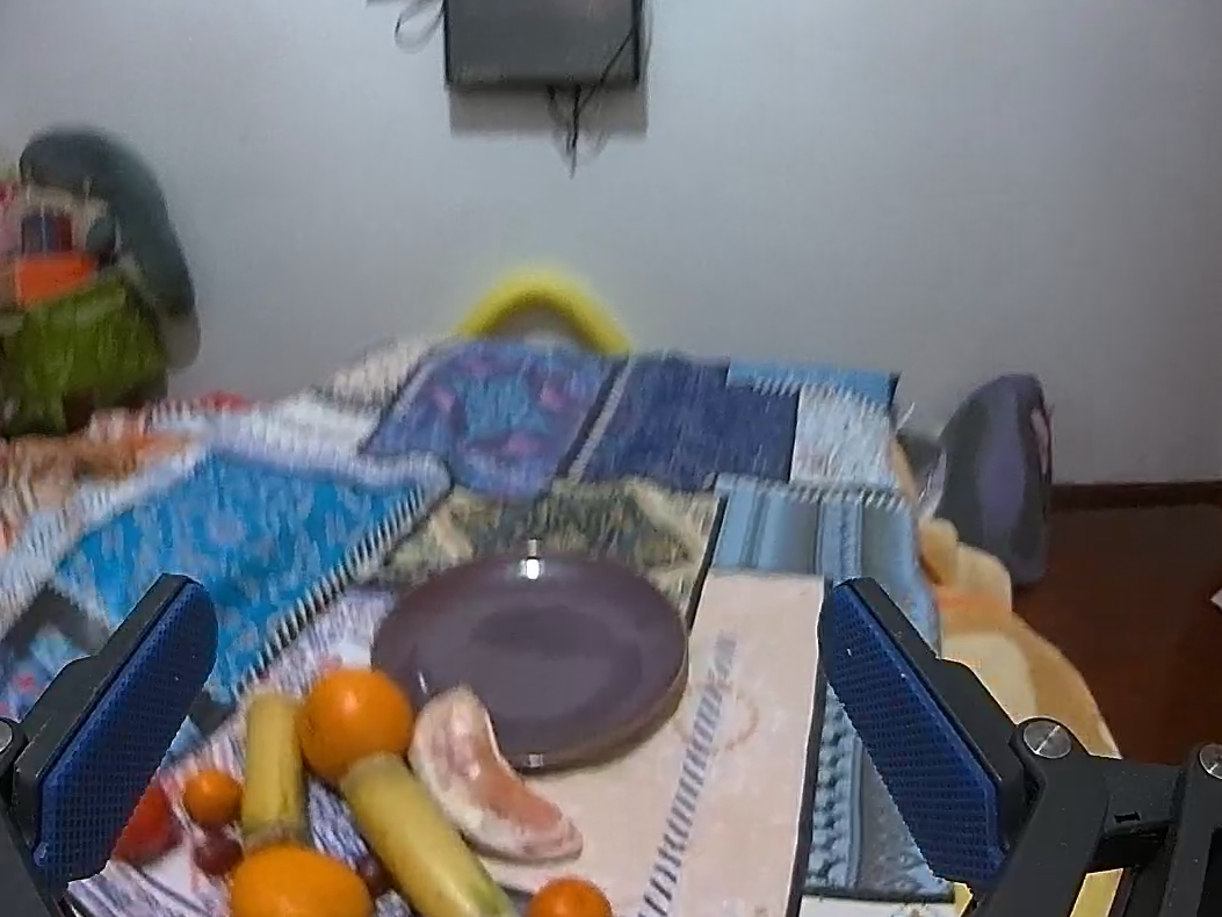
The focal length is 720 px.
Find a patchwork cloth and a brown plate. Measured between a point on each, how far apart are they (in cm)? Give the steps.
Patchwork cloth: pixel (642, 527), depth ≈ 58.7 cm
Brown plate: pixel (571, 647), depth ≈ 44.2 cm
Offset across the image ≈ 8.6 cm
Depth offset = 58.7 − 44.2 = 14.5 cm
Total distance = √(offset across the image² + depth offset²) = √(8.6² + 14.5²) = 16.9 cm
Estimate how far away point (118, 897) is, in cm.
24.5
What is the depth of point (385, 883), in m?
0.28
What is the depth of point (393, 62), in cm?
143.6
